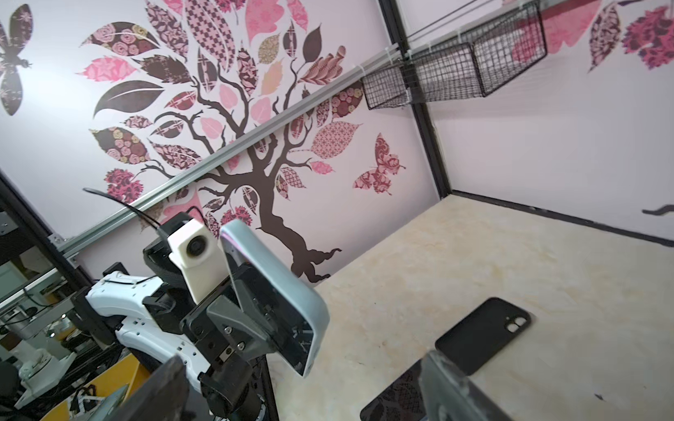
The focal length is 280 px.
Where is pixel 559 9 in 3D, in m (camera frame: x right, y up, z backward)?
(0.375, 0.321, -0.522)

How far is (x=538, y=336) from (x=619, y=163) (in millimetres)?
341

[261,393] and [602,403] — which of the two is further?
[261,393]

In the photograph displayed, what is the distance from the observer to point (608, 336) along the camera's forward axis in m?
0.445

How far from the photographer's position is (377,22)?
80.1 cm

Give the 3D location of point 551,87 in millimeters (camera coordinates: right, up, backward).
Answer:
(414, 226, -598)

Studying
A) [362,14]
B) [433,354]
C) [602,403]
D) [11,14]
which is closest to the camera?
[433,354]

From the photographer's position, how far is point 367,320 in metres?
0.634

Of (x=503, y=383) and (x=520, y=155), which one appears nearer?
(x=503, y=383)

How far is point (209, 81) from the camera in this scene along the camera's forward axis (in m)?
0.657

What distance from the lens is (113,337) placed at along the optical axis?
47.1 centimetres

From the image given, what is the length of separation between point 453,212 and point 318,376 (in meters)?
0.562

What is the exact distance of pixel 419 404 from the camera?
1.464 ft

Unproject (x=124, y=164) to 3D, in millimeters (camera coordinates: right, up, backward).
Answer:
(-521, 106, -616)

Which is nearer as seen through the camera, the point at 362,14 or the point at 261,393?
the point at 261,393

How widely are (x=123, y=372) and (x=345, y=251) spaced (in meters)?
0.757

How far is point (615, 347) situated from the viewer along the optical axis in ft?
1.418

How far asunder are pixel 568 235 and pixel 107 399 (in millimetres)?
1216

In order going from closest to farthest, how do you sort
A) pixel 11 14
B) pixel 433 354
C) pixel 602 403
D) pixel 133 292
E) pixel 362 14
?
pixel 433 354 → pixel 602 403 → pixel 133 292 → pixel 11 14 → pixel 362 14

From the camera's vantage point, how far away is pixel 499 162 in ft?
2.561

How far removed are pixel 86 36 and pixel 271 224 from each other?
0.590 m

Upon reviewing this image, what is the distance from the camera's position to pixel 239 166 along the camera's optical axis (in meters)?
0.727

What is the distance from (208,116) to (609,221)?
903 millimetres
